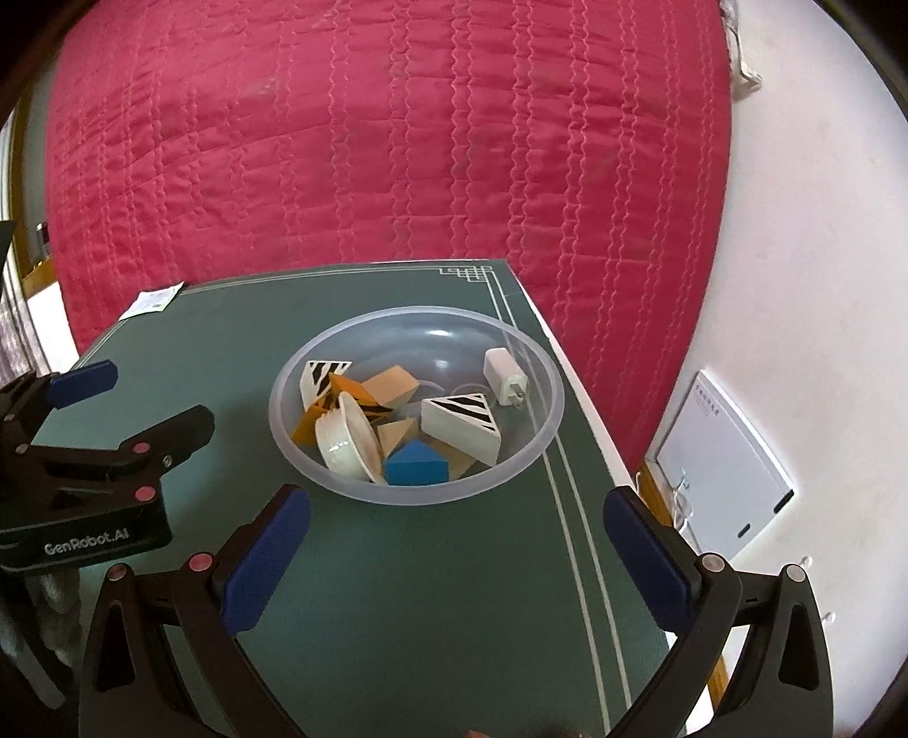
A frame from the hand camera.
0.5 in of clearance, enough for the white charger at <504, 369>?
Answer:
No
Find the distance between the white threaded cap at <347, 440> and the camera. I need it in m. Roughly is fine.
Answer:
~0.19 m
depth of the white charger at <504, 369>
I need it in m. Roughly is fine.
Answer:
~0.28 m
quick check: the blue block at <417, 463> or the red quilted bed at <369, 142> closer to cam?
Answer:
The blue block
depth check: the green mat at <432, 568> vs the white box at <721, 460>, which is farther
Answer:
The white box
